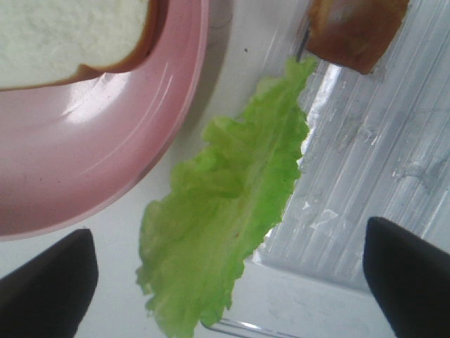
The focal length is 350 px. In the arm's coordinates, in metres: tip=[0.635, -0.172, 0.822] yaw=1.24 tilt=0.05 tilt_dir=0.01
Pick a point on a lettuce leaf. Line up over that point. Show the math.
Lettuce leaf: pixel (225, 212)
Going straight down, the gripper lands at: (224, 234)
Error right in the image ≈ 0.000 m
Error up in the image ≈ 0.009 m
Image right, in the arm's axes = (cos(yaw), sin(yaw)) = (cos(1.24), sin(1.24)) = (0.325, 0.946)
Image up, in the arm's axes = (-sin(yaw), cos(yaw)) = (-0.946, 0.325)
Move = error right × image right + error up × image up = 0.000 × (0.325, 0.946) + 0.009 × (-0.946, 0.325) = (-0.009, 0.003) m
Target = tip + move = (0.635, -0.172) + (-0.009, 0.003) = (0.626, -0.169) m
Distance to move = √((-0.009)² + 0.003²) = 0.009 m
Lined up to begin with (within 0.02 m)? 0.009 < 0.02, so yes
